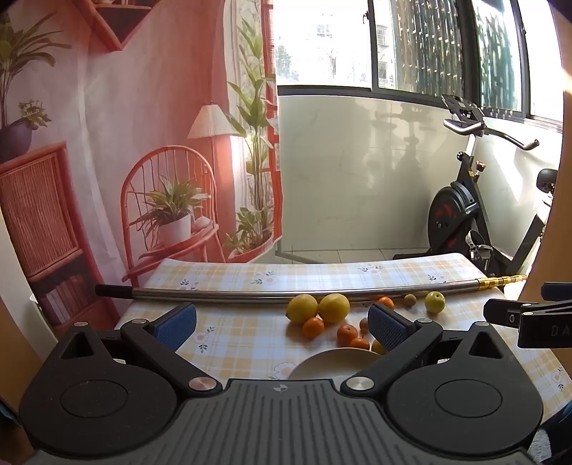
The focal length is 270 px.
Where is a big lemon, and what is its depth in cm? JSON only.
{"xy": [334, 306], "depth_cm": 48.8}
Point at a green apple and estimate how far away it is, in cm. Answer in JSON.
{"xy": [433, 299], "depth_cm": 48.4}
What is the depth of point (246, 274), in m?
0.675
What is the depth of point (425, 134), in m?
1.408
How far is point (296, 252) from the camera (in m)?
1.732
